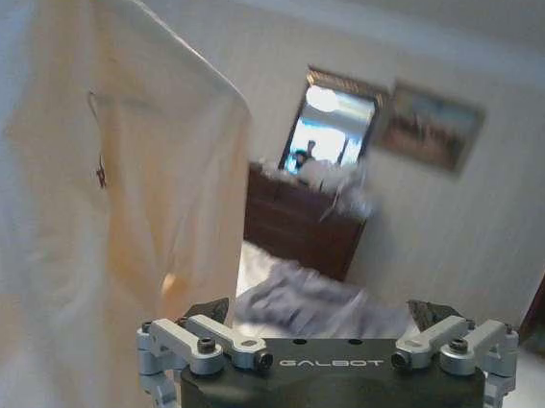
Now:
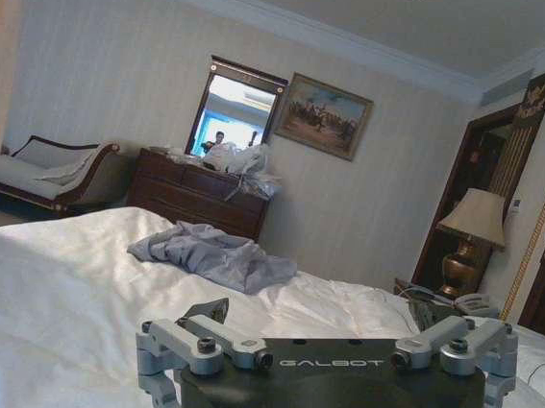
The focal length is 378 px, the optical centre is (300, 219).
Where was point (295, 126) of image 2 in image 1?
[396, 138]
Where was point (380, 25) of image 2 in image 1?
[500, 21]
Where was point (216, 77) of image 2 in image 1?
[312, 87]
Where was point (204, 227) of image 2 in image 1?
[307, 274]
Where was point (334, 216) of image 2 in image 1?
[436, 236]
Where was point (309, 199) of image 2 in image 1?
[408, 216]
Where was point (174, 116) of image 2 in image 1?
[269, 130]
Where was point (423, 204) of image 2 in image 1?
out of view
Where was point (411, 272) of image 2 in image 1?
[528, 304]
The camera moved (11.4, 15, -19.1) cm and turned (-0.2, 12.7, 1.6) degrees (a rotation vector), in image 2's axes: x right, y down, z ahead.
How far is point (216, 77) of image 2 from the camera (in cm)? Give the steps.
Match in image 1: (312, 87)
Lens distortion: small
Without the rotation = (312, 87) rotated by (0.2, -12.7, -1.6) degrees = (223, 84)
Shift in x = 223 − 216 = 7 px, too small to triangulate
Depth by eye ≈ 355.8 cm
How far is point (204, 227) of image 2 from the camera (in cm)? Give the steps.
Match in image 1: (307, 274)
Lens distortion: small
Without the rotation = (307, 274) rotated by (0.2, -12.7, -1.6) degrees = (224, 275)
Shift in y = 275 − 227 = 48 px
Pixels from centre = 275 − 219 = 56 px
Depth = (focal length × move down − pixels from centre × move ahead) / shift = (378 × 15 − 56 × (-19.1)) / 48 = (5670 − (-1069.6)) / 48 = 6739.6 / 48 = 140.4 cm
